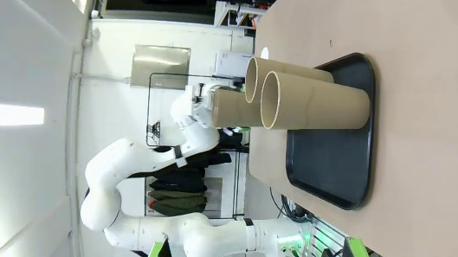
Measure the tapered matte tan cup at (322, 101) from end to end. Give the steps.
Physical size ≈ 17.0 cm
Edges: (261, 99), (369, 104)
Size in the image = sqrt((369 - 261)^2 + (104 - 99)^2) = 108 px
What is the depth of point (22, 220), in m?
2.337
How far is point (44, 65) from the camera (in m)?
2.588
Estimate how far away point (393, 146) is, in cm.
41.5
